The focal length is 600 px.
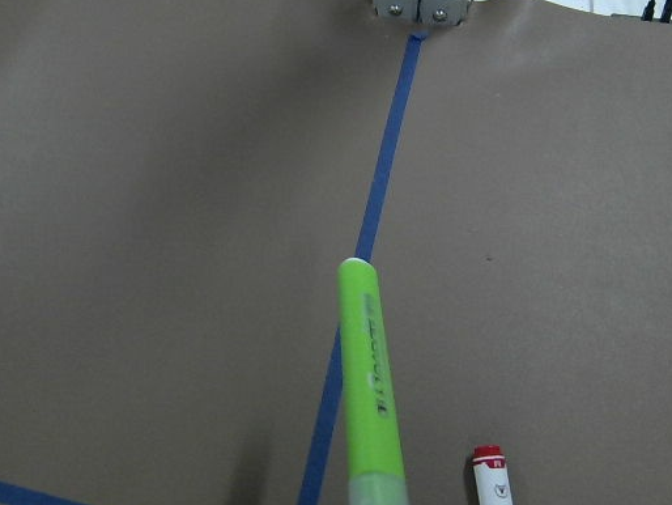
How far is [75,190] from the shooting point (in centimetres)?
39.6

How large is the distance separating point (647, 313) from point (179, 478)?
26.9 centimetres

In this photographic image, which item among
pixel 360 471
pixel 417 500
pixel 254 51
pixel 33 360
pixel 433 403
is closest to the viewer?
pixel 360 471

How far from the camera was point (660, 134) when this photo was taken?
392 mm

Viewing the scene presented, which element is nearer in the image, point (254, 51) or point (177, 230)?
point (177, 230)

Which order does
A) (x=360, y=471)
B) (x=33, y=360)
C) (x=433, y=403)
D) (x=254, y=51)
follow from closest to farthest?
(x=360, y=471) → (x=433, y=403) → (x=33, y=360) → (x=254, y=51)

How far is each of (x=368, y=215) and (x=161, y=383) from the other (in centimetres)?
15.7

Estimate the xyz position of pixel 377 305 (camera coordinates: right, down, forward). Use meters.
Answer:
(0.014, 0.018, 0.205)

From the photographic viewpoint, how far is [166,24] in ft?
1.522

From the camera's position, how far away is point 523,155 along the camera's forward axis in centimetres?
39.1

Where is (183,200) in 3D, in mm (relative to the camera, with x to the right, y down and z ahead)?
(-98, -33, 388)

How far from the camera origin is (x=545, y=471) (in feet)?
0.990

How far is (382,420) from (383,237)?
209 mm

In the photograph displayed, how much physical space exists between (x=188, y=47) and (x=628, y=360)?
14.27 inches

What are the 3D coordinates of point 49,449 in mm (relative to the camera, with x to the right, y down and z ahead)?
(-153, 105, 319)

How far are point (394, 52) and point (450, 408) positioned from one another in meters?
0.256

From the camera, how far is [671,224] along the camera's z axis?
1.188 ft

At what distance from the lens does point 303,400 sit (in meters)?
0.324

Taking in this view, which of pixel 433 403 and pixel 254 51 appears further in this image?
pixel 254 51

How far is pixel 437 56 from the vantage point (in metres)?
0.433

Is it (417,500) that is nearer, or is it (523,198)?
(417,500)

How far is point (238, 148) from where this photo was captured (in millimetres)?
405

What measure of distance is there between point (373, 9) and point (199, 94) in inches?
5.78
